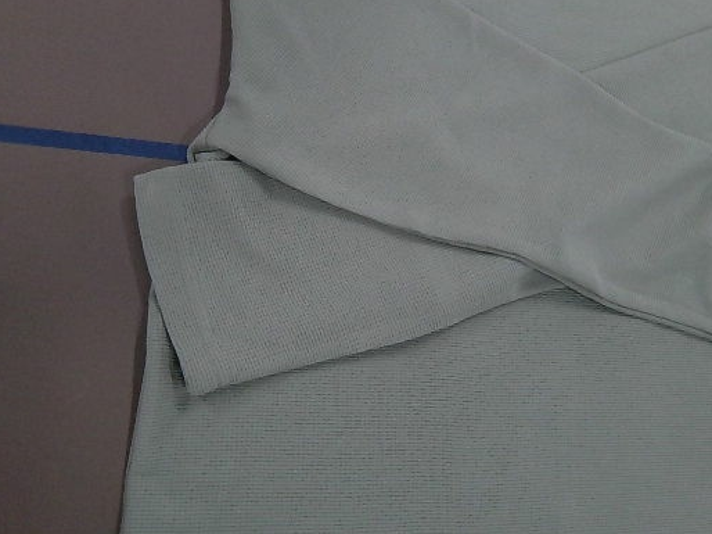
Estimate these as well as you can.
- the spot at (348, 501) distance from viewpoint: 34.5 cm.
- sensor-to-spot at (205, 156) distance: 36.9 cm.
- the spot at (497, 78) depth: 42.4 cm.
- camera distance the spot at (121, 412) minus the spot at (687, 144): -11.1 cm.
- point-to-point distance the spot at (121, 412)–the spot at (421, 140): 23.0 cm.
